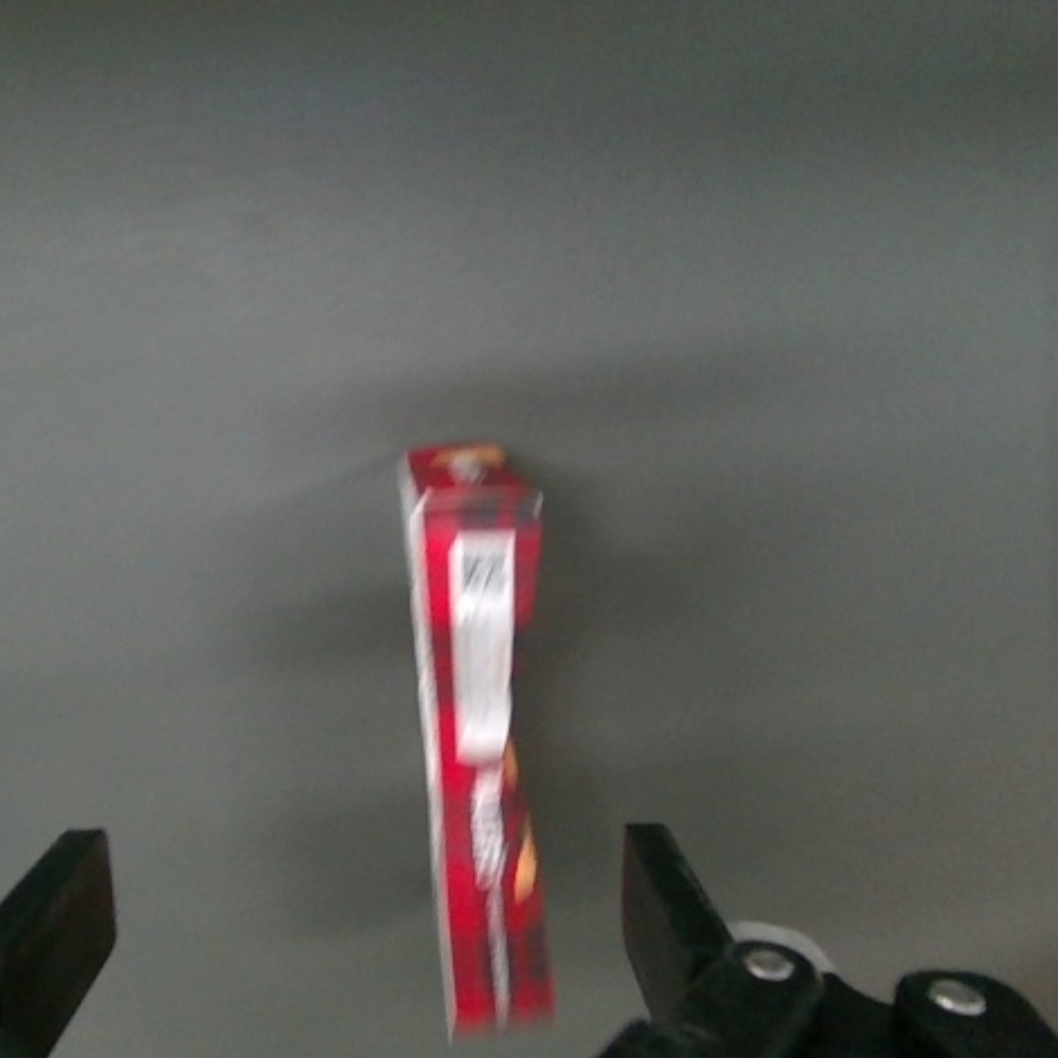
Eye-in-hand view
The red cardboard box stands 0.105m high.
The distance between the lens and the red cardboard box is 0.275m.
